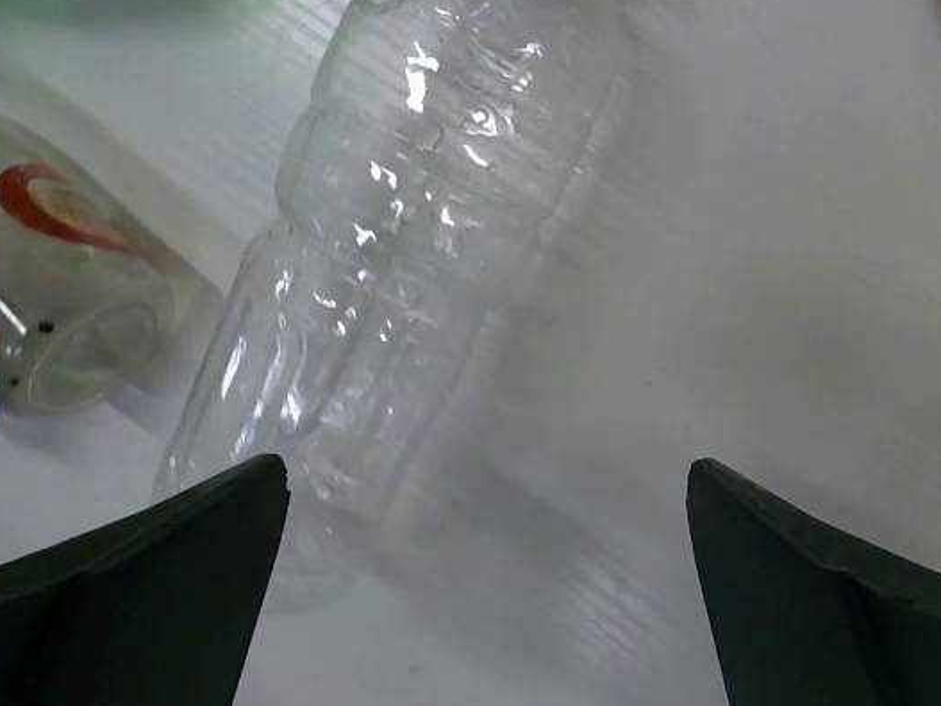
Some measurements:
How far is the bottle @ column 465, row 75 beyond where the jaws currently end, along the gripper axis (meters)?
0.110 m
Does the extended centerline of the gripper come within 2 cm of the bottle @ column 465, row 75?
no
